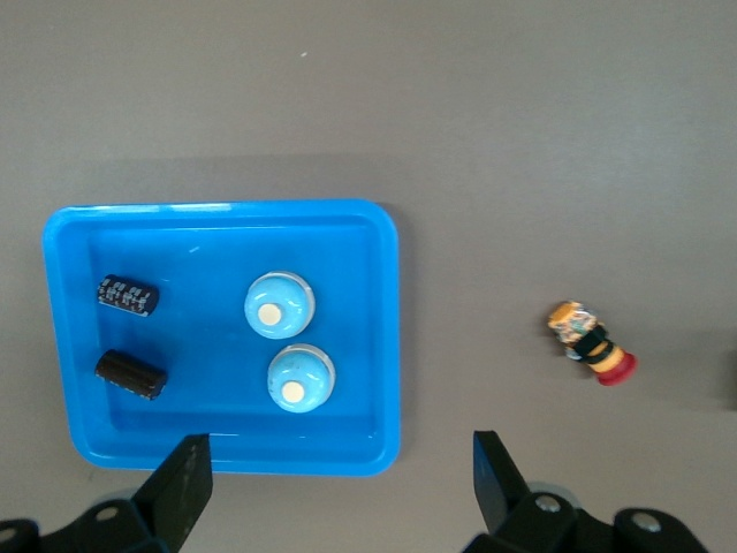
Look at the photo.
Please estimate the fingertips' distance from the glossy blue tray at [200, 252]. The separation between the fingertips and the glossy blue tray measures 32.1 centimetres.
